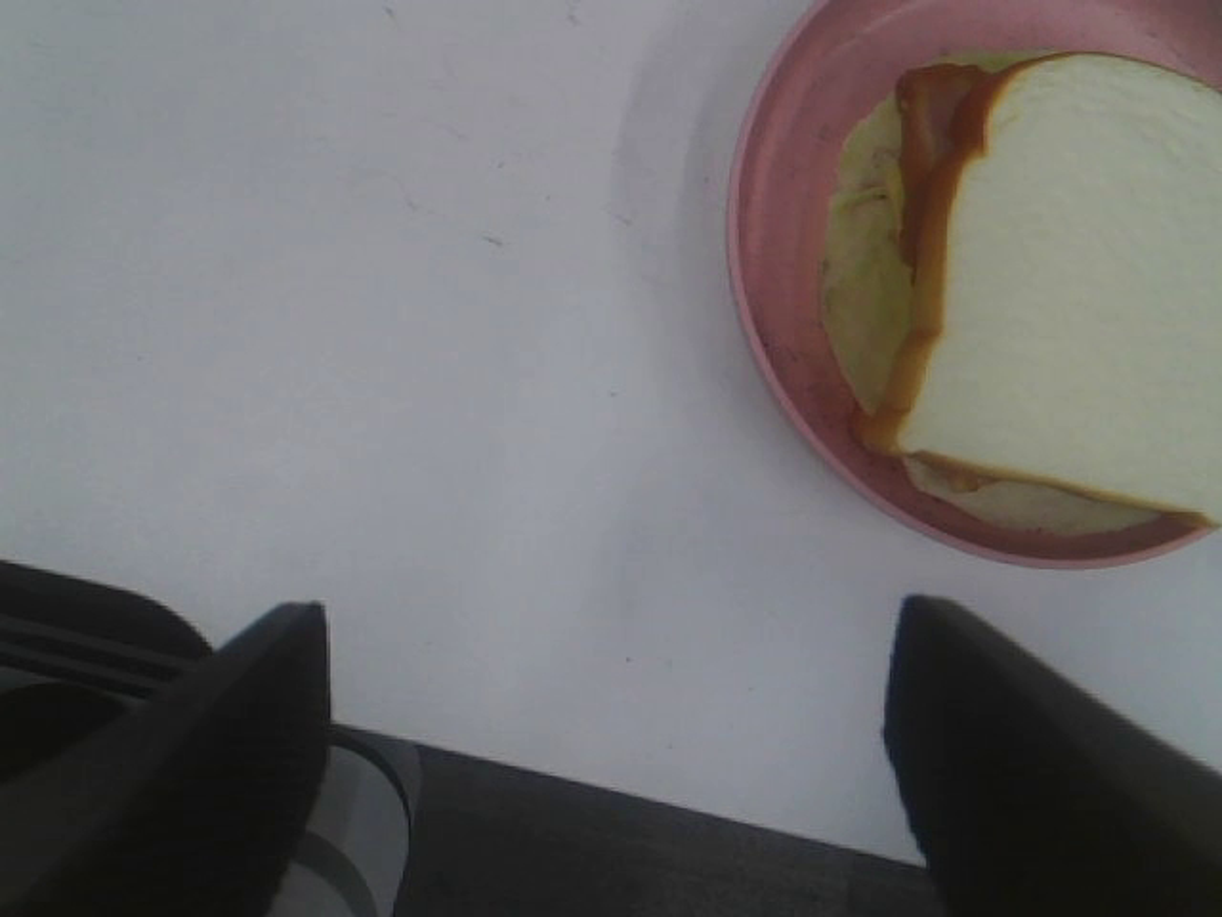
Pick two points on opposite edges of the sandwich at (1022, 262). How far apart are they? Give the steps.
True size ~ 14.8 cm
Opposite edges: (1022, 54), (1022, 528)
Size in pixels = 528 - 54 = 474 px
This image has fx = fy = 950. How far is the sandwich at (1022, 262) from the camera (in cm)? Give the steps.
Distance = focal length * true size / size in pixels = 950 * 14.8 / 474 = 29.7 cm
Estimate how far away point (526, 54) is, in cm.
32.4
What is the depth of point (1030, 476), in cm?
28.3
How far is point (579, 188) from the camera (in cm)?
32.3
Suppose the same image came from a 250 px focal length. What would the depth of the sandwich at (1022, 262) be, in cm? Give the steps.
Distance = focal length * true size / size in pixels = 250 * 14.8 / 474 = 7.8 cm
